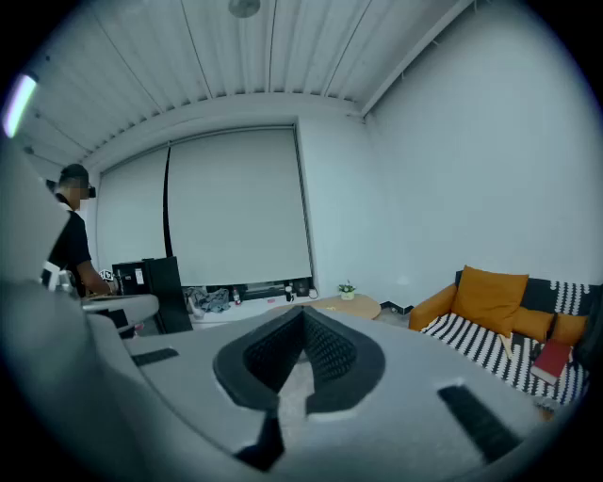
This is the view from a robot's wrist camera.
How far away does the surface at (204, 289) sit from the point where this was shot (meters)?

1.468

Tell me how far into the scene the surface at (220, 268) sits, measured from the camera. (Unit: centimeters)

151.3

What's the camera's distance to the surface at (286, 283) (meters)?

1.713

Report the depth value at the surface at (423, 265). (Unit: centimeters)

124.3

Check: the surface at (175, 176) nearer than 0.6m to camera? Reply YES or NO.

NO

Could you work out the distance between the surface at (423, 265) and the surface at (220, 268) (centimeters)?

226.9

